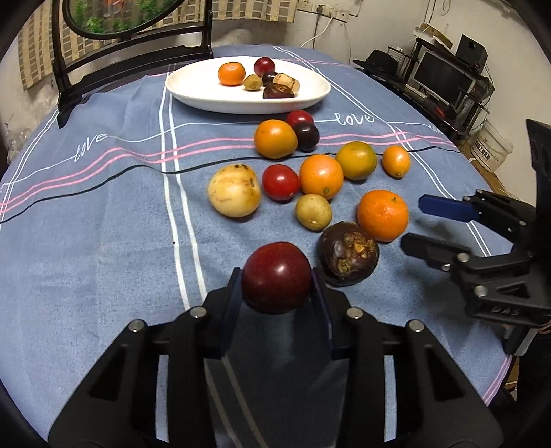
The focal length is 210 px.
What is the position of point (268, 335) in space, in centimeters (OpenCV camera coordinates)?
(-0.4, 6.8, 11.1)

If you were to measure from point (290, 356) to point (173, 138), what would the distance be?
8.90 inches

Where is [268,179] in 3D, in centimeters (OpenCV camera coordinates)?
(-0.5, -3.0, 15.9)

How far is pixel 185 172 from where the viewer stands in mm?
175

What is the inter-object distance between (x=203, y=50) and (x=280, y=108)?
307 millimetres

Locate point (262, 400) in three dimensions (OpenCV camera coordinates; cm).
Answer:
(-0.7, 10.2, 8.6)

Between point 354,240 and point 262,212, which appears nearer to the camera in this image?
point 354,240

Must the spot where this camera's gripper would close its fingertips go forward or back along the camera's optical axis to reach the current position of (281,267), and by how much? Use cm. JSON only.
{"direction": "back", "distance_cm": 2.8}

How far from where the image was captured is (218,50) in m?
0.429

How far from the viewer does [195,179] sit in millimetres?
173

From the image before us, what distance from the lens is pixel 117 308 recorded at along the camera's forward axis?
0.331 feet

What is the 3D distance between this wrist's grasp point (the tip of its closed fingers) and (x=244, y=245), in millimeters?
30

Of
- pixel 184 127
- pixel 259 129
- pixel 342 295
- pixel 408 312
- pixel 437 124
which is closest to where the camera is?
pixel 342 295

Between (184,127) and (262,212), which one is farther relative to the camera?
(184,127)

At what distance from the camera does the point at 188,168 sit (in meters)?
0.178

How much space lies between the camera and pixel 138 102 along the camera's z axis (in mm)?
234

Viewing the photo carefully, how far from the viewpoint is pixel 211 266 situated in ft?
0.428

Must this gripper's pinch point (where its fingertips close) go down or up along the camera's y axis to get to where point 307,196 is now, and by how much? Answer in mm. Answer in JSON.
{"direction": "up", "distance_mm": 51}

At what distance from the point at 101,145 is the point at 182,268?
0.180 metres

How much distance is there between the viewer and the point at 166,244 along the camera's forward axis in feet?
0.440

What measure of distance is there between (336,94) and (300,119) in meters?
0.178

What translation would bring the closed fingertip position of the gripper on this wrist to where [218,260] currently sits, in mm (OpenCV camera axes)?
(-37, -8, 4)

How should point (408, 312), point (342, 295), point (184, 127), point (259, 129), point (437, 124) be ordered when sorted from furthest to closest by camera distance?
point (437, 124), point (184, 127), point (259, 129), point (408, 312), point (342, 295)

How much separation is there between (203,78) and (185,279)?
33.3 cm

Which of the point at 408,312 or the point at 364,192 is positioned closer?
the point at 408,312

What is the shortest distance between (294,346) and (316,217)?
87 millimetres

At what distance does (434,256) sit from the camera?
104mm
